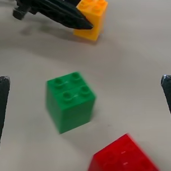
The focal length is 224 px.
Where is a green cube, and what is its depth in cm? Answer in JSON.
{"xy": [69, 100], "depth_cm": 16.2}
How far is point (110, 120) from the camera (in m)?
0.193
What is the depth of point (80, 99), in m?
0.167
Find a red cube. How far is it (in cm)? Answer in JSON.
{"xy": [123, 165], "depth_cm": 13.0}
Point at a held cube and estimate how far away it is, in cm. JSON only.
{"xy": [90, 17], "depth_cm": 25.7}
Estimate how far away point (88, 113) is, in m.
0.180
